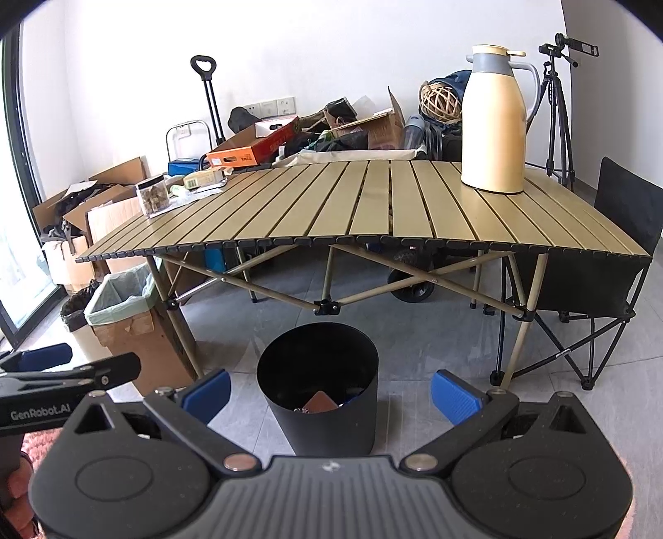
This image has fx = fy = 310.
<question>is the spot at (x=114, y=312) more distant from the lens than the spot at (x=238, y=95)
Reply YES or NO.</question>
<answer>NO</answer>
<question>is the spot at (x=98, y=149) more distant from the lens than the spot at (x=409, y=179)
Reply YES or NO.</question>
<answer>YES</answer>
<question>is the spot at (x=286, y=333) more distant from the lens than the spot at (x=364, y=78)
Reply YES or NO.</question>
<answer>NO</answer>
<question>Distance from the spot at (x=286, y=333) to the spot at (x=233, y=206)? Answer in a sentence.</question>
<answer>They're about 0.288 meters apart.</answer>
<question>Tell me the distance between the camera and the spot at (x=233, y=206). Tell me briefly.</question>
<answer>Around 0.605 meters.</answer>
